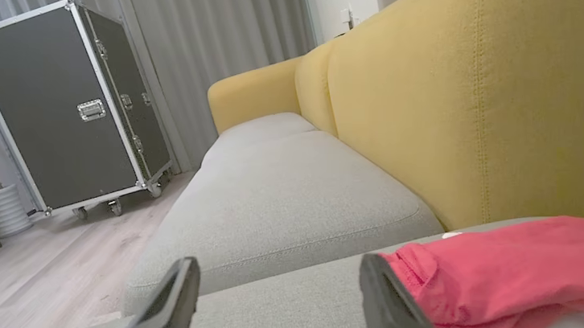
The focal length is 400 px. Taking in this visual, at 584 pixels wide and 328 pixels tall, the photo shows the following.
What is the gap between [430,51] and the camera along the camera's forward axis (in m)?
0.644

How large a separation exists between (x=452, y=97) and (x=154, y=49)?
3.392 metres

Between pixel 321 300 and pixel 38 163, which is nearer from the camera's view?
pixel 321 300

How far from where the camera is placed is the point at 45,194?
8.389 ft

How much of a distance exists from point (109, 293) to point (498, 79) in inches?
56.52

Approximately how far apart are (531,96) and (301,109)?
6.955 ft

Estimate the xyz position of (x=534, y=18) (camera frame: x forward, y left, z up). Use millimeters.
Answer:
(533, -298, 176)

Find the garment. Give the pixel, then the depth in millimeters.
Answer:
(570, 294), 192 millimeters

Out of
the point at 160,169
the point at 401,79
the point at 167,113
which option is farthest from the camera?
the point at 167,113

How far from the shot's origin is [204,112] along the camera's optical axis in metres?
3.669

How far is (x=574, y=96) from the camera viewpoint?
1.797 feet

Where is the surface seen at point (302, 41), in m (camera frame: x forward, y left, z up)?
(3.666, -0.087, 1.038)

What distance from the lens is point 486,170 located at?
0.582 metres

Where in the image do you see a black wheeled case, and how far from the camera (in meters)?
[72, 108], 2.490 meters

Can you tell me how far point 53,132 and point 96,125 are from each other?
0.925 feet

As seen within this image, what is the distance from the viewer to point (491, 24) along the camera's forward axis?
1.789 feet

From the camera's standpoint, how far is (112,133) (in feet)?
8.328

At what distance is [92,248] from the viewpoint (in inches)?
80.33

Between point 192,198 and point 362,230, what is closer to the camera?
point 362,230
